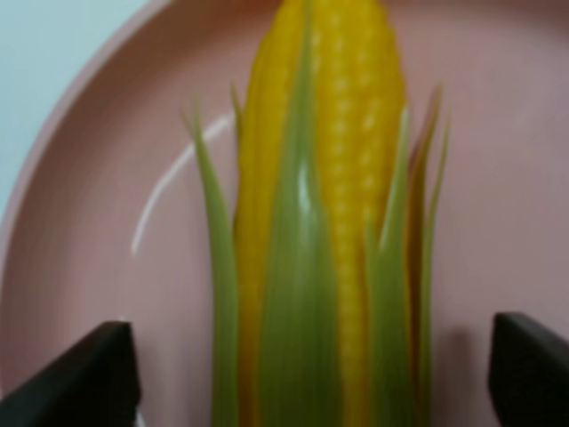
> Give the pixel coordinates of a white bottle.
White bottle not visible
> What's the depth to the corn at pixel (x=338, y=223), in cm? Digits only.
11.3
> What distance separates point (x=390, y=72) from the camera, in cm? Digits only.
12.1
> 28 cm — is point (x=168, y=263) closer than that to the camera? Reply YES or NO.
YES
